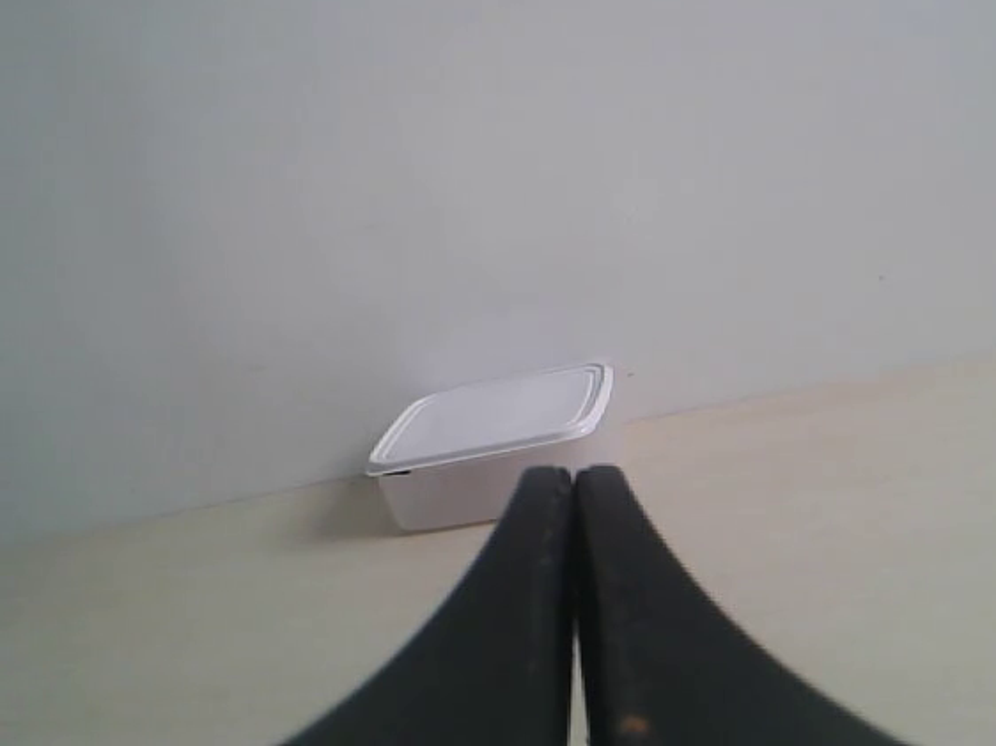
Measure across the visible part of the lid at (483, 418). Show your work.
Physical span ≈ 18.8 cm
Opposite edges: (384, 437), (609, 396)
Span in the image = sqrt((609 - 384)^2 + (437 - 396)^2) = 229 px
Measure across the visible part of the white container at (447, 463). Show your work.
Physical span ≈ 18.8 cm
Opposite edges: (367, 472), (613, 428)
Span in the image = sqrt((613 - 367)^2 + (472 - 428)^2) = 250 px
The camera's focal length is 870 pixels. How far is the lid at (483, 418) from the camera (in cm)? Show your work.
Depth = focal length * physical span / span in the image = 870 * 18.8 / 229 = 71.4 cm
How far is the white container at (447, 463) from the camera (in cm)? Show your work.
Depth = focal length * physical span / span in the image = 870 * 18.8 / 250 = 65.4 cm
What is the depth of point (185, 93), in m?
0.697
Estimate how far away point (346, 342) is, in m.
0.757
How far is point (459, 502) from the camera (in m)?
0.653
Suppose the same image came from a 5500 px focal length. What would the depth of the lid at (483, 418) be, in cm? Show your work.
Depth = focal length * physical span / span in the image = 5500 * 18.8 / 229 = 451.5 cm
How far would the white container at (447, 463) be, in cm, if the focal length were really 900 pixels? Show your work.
Depth = focal length * physical span / span in the image = 900 * 18.8 / 250 = 67.7 cm
